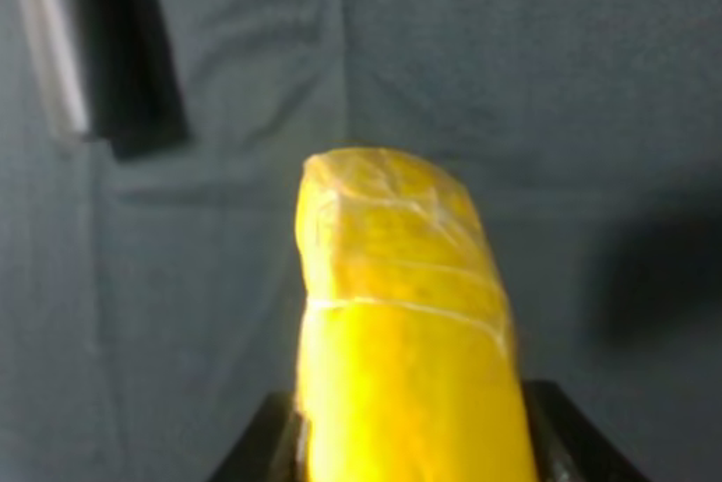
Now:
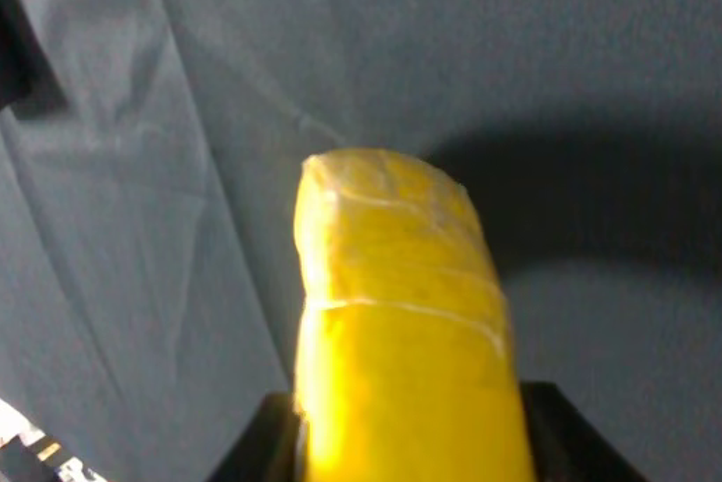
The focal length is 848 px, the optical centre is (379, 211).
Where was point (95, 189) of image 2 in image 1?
[189, 219]
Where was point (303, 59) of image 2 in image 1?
[472, 80]
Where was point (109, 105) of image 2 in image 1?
[241, 133]
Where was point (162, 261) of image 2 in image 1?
[245, 288]
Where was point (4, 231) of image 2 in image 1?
[43, 278]
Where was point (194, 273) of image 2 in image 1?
[282, 296]
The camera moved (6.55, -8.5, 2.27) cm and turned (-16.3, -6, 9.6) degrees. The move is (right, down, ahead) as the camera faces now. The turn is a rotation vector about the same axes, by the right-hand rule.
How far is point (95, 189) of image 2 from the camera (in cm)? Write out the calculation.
Match in image 1: (189, 219)
Lens distortion: small
With the camera's turn undone = (189, 219) rotated by (16.3, 6, -9.6) degrees = (259, 0)
Shift in y = 0 − 189 = -189 px
Pixels from centre = 0 − 211 = -211 px
Depth = (focal length × move down − pixels from centre × move ahead) / shift = (848 × (-8.5) − (-211) × 2.27) / (-189) = (-7208 − (-478.97)) / (-189) = -6729.03 / (-189) = 35.6 cm
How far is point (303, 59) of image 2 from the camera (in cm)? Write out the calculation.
Match in image 1: (472, 80)
Lens distortion: small
With the camera's turn undone = (472, 80) rotated by (16.3, 6, -9.6) degrees = (529, -214)
Shift in y = -214 − 59 = -273 px
Pixels from centre = -214 − 211 = -425 px
Depth = (focal length × move down − pixels from centre × move ahead) / shift = (848 × (-8.5) − (-425) × 2.27) / (-273) = (-7208 − (-964.75)) / (-273) = -6243.25 / (-273) = 22.9 cm
